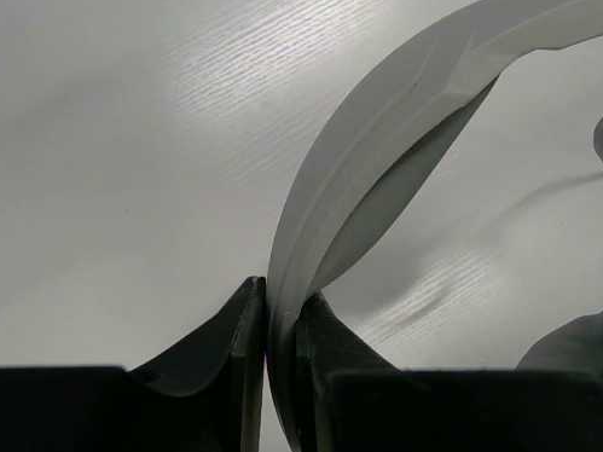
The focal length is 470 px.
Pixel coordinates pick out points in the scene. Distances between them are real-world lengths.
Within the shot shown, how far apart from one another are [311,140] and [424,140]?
21.9cm

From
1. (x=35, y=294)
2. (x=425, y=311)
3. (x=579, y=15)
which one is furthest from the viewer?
(x=425, y=311)

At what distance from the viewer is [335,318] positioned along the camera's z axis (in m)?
0.105

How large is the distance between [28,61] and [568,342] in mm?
338

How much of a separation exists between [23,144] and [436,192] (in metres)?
0.275

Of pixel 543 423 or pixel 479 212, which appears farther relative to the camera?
pixel 479 212

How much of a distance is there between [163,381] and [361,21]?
0.310 metres

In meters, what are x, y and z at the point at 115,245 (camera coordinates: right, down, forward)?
(-0.120, 0.013, 0.303)

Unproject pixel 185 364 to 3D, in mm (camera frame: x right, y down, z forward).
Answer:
(-20, 23, 79)

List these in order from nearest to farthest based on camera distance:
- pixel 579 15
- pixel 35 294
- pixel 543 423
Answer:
pixel 543 423
pixel 579 15
pixel 35 294

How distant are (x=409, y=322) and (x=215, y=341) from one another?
26.7 centimetres

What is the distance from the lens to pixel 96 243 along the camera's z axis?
0.988 ft

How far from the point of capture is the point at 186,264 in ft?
1.020

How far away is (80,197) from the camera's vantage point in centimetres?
29.9

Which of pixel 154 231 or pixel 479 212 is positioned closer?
pixel 154 231

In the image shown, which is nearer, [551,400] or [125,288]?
[551,400]

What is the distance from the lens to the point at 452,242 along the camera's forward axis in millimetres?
340

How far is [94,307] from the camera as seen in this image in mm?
302

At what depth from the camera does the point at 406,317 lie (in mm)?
337

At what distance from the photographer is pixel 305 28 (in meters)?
0.319

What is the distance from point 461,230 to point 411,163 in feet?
0.808

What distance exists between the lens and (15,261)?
11.55 inches

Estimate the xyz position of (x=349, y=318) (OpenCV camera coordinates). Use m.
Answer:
(0.034, 0.065, 0.330)
